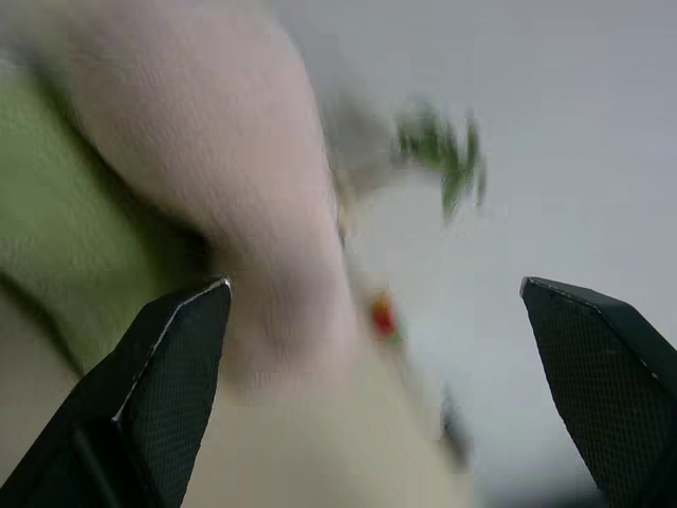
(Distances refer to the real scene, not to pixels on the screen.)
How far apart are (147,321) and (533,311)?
8.4cm

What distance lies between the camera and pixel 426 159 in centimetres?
63.3

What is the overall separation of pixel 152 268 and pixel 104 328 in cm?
1.8

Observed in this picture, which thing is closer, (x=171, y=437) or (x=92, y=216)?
(x=171, y=437)

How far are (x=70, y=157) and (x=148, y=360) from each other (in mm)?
54

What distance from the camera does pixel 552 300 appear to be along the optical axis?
0.091 metres

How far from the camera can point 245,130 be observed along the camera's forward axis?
96 millimetres

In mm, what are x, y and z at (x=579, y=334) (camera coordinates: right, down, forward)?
(47, 16, 80)

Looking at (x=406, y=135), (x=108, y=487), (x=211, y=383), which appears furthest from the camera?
(x=406, y=135)

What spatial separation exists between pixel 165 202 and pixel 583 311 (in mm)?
90

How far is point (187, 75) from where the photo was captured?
0.089 m

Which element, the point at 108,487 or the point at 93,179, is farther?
the point at 93,179

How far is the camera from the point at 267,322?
0.112 m

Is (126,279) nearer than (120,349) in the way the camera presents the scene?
No

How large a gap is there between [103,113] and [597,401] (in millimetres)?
113

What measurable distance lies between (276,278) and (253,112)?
0.041 m

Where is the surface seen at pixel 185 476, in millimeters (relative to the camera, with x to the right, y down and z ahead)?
(-27, 39, 73)

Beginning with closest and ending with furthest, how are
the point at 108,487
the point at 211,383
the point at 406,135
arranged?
the point at 108,487, the point at 211,383, the point at 406,135

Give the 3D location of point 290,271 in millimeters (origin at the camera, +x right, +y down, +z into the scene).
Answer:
(-12, 4, 109)

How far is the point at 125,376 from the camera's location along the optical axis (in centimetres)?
6.2

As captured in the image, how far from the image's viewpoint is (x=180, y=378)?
7.3 cm

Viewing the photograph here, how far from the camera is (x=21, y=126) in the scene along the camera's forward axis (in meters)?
0.087

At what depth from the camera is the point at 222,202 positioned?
9.5 cm
